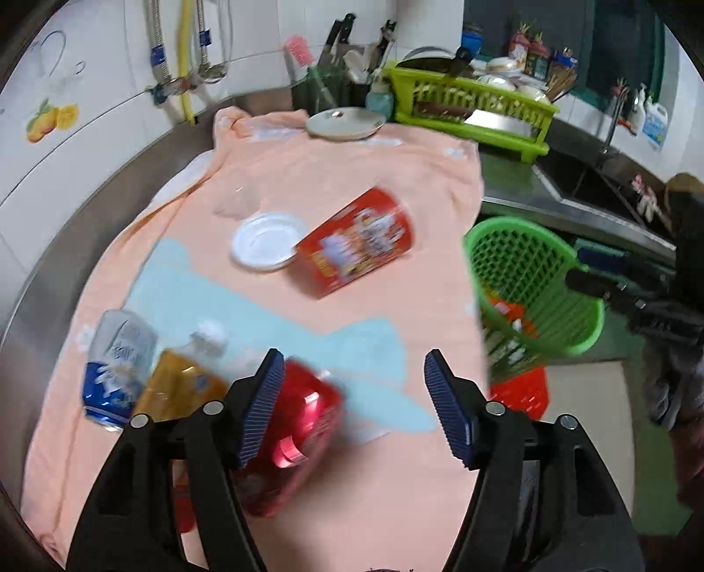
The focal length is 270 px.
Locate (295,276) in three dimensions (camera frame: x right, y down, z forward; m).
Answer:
(-0.065, -0.009, 0.291)

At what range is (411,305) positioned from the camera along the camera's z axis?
0.27 metres

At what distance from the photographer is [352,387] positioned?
0.22 meters

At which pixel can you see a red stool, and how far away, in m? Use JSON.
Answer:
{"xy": [519, 392], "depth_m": 0.469}

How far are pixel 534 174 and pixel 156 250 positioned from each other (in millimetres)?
777

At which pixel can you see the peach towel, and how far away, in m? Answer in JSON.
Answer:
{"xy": [352, 185], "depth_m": 0.406}

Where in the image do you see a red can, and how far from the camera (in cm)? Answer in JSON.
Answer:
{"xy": [299, 423], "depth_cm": 14.2}

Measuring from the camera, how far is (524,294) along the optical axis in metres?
0.50

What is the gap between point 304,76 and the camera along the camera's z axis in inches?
21.80

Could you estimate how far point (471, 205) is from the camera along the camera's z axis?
0.41 metres

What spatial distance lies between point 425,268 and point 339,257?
0.366ft

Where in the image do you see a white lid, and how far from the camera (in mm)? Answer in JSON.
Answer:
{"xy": [266, 240], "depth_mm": 319}

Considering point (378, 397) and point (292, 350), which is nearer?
point (378, 397)

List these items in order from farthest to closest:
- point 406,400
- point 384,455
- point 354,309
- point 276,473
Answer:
point 354,309
point 406,400
point 384,455
point 276,473

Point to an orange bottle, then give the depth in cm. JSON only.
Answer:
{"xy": [185, 387], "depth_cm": 15.1}

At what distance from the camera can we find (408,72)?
41.6cm

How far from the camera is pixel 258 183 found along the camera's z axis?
41.9cm

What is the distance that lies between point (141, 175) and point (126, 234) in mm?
120

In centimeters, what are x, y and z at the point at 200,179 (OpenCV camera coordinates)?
(-28.0, -19.2, 41.1)

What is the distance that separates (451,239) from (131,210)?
500mm

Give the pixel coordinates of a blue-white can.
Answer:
[117,365]

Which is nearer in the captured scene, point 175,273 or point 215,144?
point 175,273

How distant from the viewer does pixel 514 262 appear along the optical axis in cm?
47.8
